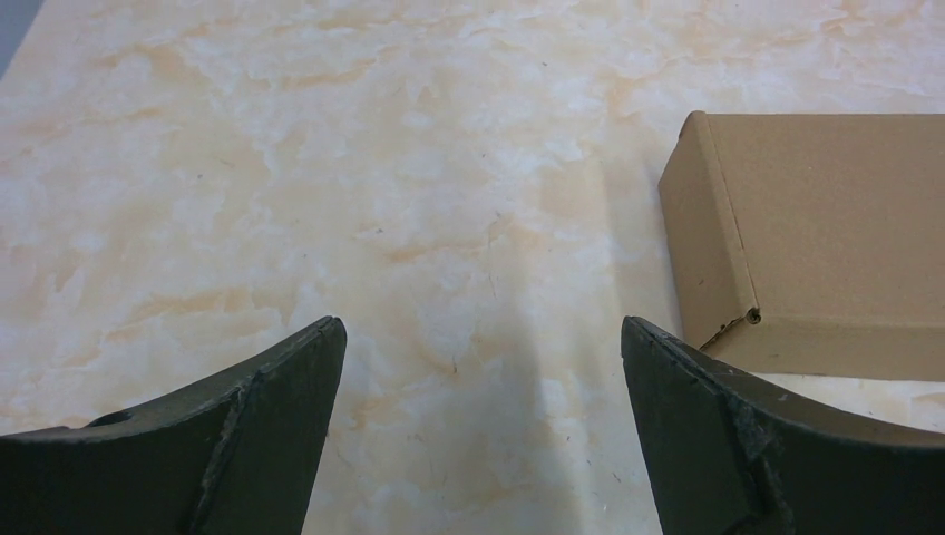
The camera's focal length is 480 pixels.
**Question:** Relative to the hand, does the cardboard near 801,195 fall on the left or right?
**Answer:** right

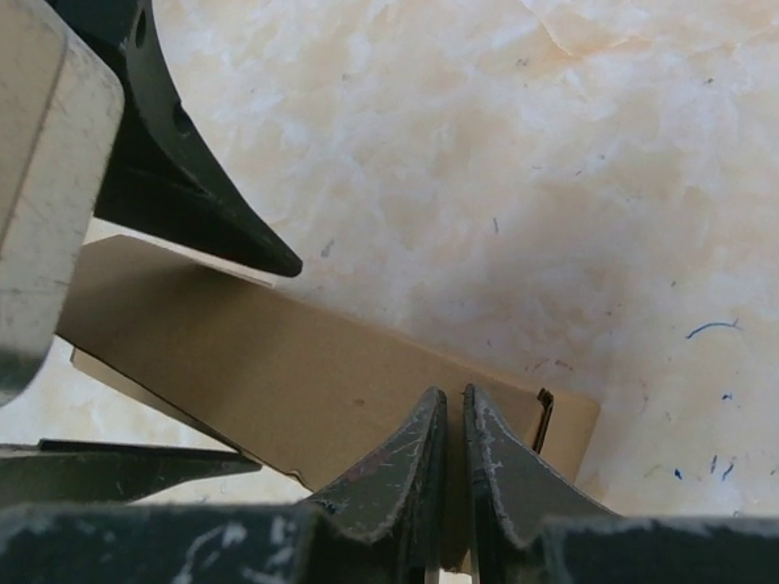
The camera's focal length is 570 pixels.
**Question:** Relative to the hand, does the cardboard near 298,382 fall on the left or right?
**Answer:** left

